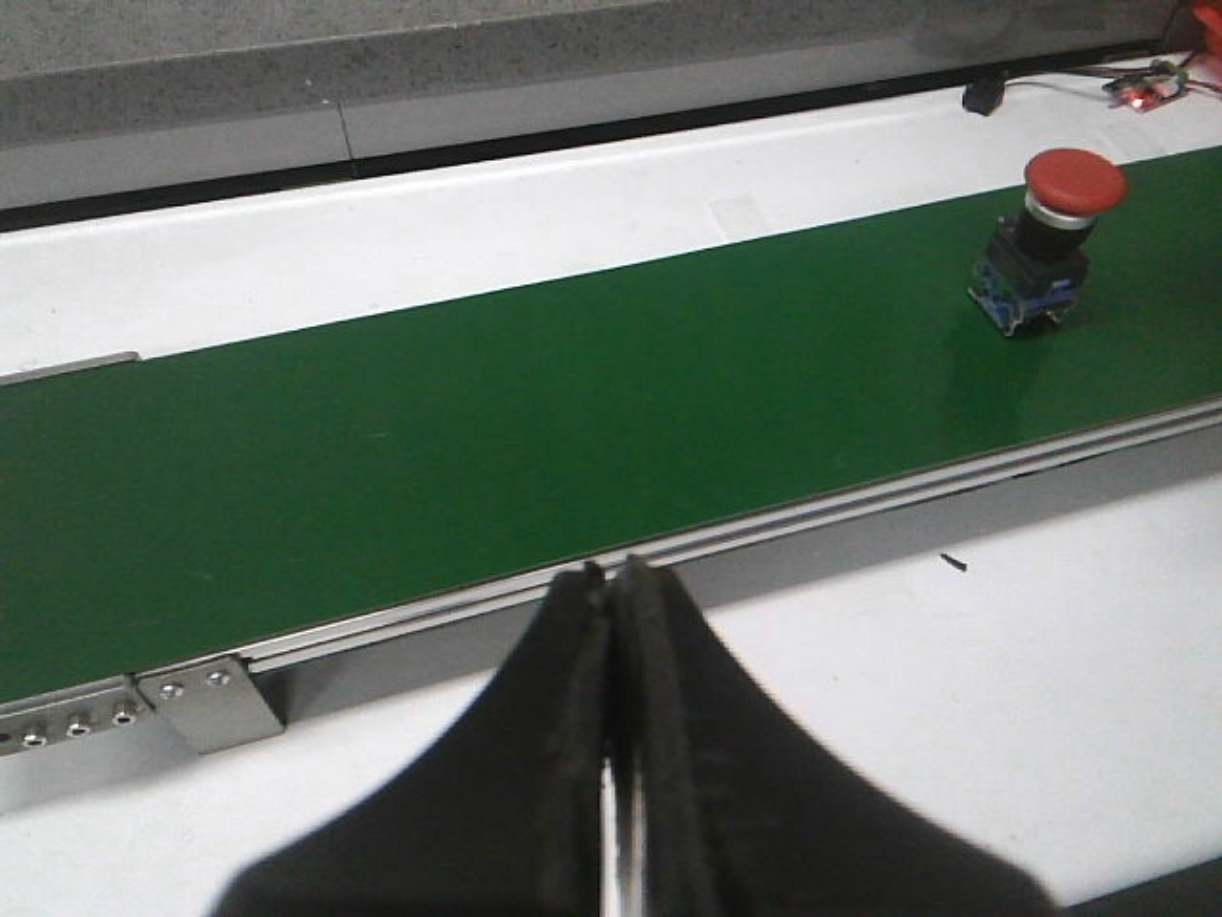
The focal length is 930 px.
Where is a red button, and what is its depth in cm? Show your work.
Position in the image: (1075, 182)
Opposite edges: (1028, 182), (1125, 182)
Size in pixels = 1125 - 1028 = 97 px
Real size ≈ 3.6 cm
Distance from the camera = focal length * real size / size in pixels = 930 * 3.6 / 97 = 34.5 cm
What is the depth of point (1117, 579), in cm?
41.7
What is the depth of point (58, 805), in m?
0.357
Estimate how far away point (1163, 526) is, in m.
0.434
